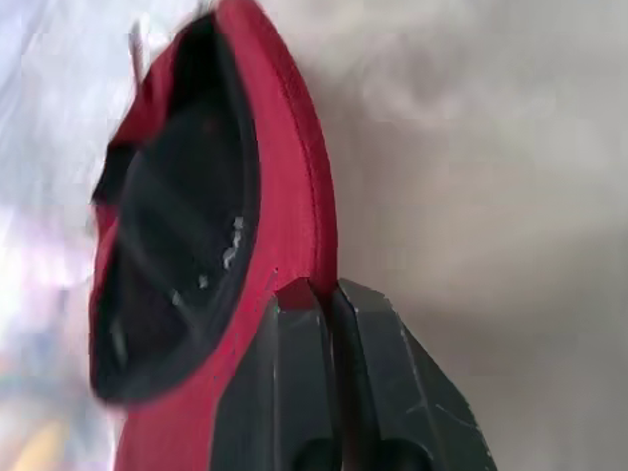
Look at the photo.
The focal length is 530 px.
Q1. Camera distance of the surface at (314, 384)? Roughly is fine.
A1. About 0.07 metres

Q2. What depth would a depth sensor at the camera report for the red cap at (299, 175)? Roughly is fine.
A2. About 0.11 metres

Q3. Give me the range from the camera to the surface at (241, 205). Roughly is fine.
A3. About 0.15 metres

